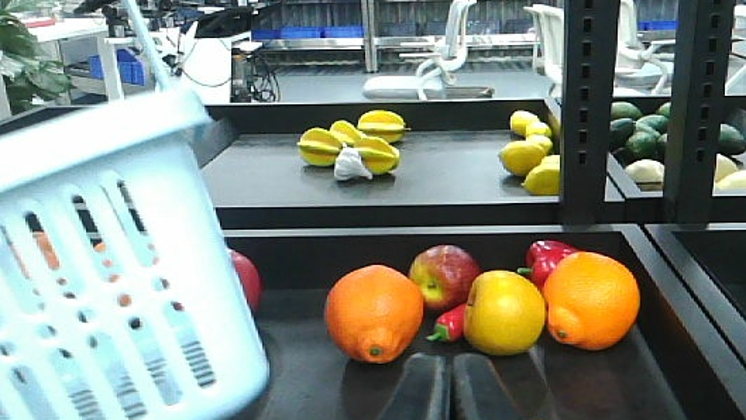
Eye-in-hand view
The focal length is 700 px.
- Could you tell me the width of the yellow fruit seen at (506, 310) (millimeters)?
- 78 mm.
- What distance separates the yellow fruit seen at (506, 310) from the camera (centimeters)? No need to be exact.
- 66 cm.
